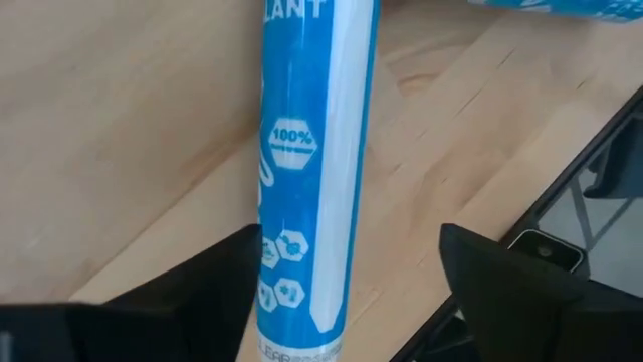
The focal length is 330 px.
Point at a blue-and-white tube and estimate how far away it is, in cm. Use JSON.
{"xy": [317, 30], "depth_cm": 11.4}
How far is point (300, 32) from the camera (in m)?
0.115
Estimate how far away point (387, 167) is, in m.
0.196
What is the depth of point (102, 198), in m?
0.139
